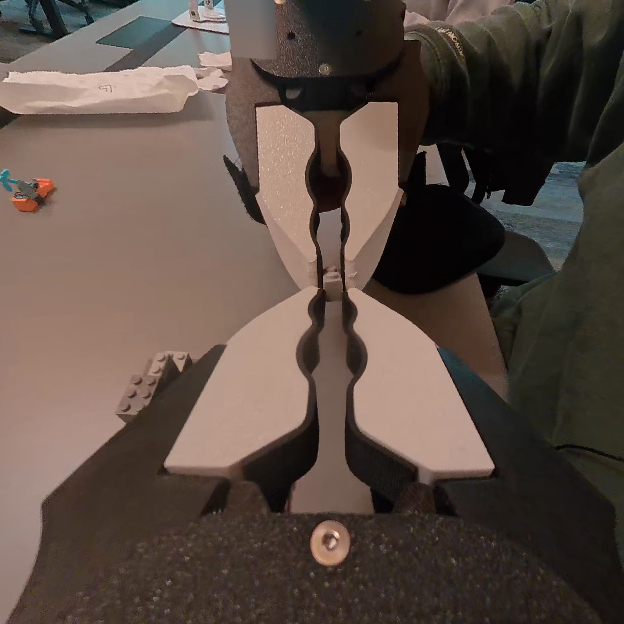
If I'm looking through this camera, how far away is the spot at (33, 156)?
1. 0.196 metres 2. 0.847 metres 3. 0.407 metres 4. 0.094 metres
3.
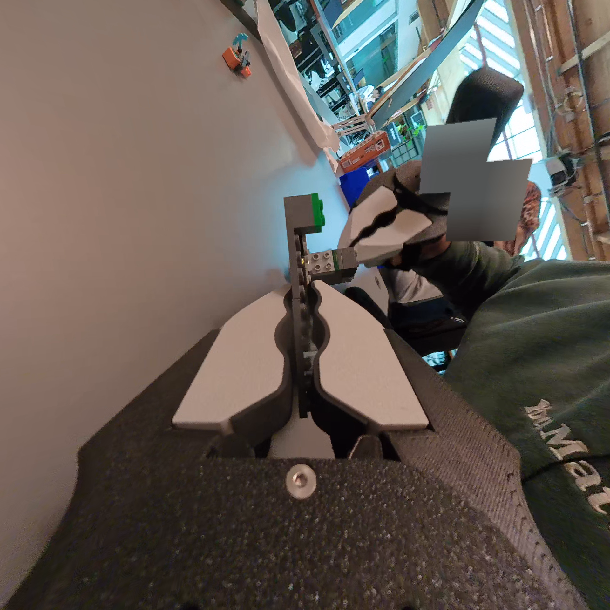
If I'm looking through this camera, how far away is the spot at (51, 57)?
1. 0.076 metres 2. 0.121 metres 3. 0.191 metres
2.
